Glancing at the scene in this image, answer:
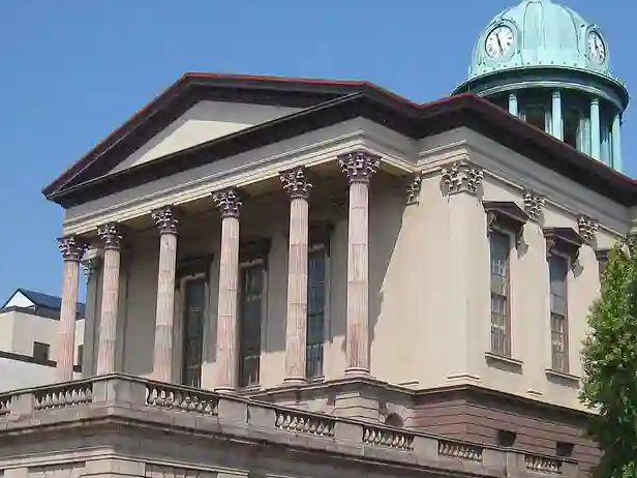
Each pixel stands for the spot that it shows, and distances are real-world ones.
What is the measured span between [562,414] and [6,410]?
2485 cm

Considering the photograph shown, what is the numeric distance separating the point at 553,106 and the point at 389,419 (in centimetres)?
3425

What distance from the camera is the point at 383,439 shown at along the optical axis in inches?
1475

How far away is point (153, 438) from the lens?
101 ft

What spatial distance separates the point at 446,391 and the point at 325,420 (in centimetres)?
1243

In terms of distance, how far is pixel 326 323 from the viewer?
51.5 meters

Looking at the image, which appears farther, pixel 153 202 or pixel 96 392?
pixel 153 202

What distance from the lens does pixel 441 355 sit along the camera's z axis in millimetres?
48076

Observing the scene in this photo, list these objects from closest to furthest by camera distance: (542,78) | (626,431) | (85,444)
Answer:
(85,444) → (626,431) → (542,78)

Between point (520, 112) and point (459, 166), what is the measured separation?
30493 mm

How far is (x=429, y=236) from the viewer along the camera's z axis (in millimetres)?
49632

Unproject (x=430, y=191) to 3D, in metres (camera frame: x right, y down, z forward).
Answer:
(4.21, -1.76, 50.04)

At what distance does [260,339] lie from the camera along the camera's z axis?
54.3 m

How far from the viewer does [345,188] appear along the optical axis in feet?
169

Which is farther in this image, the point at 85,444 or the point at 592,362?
the point at 592,362

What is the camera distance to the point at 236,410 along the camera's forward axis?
109 feet

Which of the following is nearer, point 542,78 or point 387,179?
point 387,179

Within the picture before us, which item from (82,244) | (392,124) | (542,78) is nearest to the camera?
(392,124)

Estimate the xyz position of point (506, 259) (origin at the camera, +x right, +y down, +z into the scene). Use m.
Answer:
(7.24, 0.77, 51.35)

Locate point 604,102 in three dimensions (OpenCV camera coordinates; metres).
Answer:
(16.78, -7.99, 78.18)

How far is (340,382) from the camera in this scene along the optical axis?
153ft

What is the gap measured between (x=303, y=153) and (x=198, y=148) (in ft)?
17.8

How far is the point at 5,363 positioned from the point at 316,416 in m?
35.7
